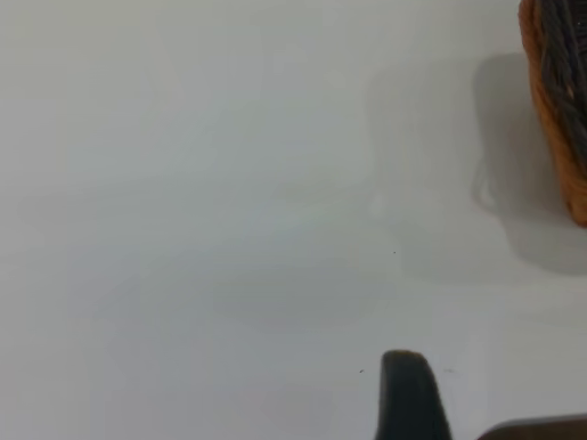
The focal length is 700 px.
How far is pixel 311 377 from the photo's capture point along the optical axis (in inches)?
19.10

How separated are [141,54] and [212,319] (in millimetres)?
260

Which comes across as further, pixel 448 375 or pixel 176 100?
pixel 176 100

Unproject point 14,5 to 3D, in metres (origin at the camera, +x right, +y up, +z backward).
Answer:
(-0.256, 0.197, -0.652)

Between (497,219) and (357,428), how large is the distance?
19.7 cm

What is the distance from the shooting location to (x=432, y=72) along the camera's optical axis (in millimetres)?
611

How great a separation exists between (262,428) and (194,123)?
260 millimetres

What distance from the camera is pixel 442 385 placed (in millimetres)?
481

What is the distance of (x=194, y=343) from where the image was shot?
499 millimetres

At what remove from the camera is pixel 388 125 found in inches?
23.06

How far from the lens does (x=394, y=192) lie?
0.56 m

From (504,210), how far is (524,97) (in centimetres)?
11.3

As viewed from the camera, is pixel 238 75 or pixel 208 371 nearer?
pixel 208 371

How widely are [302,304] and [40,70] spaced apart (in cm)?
31.6

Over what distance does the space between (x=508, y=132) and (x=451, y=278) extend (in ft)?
0.47

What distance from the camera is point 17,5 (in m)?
0.65

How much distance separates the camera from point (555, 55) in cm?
49.1

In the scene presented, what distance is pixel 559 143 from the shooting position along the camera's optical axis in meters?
0.48

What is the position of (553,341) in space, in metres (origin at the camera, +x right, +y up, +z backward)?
(0.184, -0.086, -0.495)

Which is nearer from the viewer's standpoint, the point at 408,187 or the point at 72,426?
the point at 72,426

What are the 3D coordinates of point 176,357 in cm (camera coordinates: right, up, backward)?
(-8.3, -9.8, -49.4)
